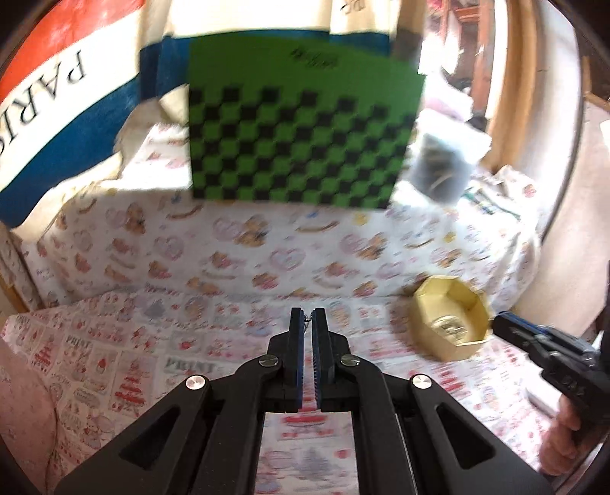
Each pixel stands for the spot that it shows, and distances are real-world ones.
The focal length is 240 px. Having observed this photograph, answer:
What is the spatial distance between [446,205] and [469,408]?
0.250 m

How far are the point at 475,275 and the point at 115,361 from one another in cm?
52.6

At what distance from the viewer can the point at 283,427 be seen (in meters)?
0.166

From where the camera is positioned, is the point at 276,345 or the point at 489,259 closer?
the point at 276,345

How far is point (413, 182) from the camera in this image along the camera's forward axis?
0.265 meters

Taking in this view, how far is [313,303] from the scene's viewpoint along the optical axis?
289mm

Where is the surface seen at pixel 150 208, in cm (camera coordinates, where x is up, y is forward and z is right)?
(4.6, 19.4, -15.2)

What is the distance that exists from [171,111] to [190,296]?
21.1 centimetres

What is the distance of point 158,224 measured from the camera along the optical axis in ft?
0.676

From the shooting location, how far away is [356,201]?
0.640 feet

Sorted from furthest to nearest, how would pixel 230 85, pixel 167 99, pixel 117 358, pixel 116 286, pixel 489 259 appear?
pixel 489 259 > pixel 116 286 > pixel 117 358 > pixel 167 99 > pixel 230 85

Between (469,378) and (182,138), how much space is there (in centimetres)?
48.0

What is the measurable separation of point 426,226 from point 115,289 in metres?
0.417

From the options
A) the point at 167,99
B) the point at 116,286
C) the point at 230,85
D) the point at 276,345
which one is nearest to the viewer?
the point at 276,345

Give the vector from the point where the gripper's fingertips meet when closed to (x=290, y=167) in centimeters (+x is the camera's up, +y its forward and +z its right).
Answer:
(10.0, 3.8, -1.0)

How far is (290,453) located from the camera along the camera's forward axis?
0.145 metres

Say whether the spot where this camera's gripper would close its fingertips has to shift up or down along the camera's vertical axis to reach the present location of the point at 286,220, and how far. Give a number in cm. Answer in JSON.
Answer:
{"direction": "up", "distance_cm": 6.8}

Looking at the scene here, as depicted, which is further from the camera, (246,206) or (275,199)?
(246,206)

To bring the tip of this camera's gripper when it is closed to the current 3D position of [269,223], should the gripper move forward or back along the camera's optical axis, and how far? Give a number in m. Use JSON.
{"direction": "forward", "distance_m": 0.093}

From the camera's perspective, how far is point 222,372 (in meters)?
0.197

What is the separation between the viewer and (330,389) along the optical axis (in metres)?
0.067

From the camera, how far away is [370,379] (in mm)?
67

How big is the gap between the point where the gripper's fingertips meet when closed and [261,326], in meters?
0.136

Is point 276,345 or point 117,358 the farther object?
point 117,358

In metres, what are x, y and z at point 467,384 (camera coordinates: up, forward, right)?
(-0.161, 0.202, 0.202)

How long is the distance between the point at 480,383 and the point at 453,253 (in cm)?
18.5

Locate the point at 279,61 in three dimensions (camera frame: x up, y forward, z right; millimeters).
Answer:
(125, 113, -16)
